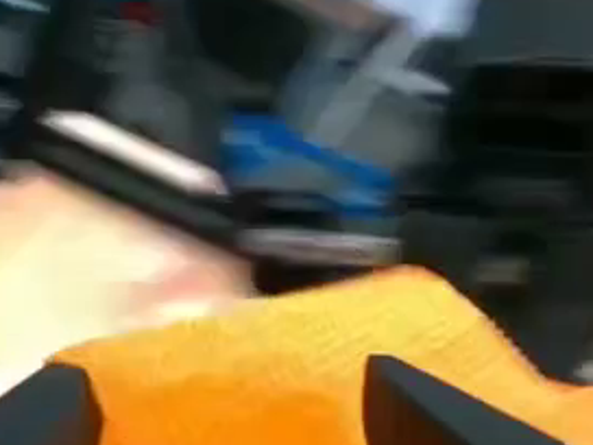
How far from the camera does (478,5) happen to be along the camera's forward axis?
23.4 cm

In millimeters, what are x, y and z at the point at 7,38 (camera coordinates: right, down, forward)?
(-990, -637, 2326)

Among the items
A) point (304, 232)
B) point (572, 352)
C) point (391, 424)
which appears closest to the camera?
point (391, 424)

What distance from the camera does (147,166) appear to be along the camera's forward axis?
2.266ft

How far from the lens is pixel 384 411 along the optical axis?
97mm

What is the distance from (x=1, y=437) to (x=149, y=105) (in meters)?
2.650

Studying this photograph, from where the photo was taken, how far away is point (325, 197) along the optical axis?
0.834 ft

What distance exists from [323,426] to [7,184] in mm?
503

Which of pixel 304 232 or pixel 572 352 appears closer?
pixel 572 352

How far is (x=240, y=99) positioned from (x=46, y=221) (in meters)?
2.551

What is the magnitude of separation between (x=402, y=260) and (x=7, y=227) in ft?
1.192

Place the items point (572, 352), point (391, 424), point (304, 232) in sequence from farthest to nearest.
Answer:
point (304, 232) > point (572, 352) > point (391, 424)

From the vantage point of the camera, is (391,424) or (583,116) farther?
(583,116)

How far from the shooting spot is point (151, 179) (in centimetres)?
66.8

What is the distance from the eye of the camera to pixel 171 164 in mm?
742

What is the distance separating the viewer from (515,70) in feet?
0.733

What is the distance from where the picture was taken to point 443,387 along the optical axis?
9.6cm

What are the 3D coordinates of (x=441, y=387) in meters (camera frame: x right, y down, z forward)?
(0.018, 0.021, 0.096)

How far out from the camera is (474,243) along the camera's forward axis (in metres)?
0.235

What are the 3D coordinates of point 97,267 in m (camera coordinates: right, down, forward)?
(-0.151, 0.034, 0.517)

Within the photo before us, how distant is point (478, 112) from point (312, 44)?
2.705 m
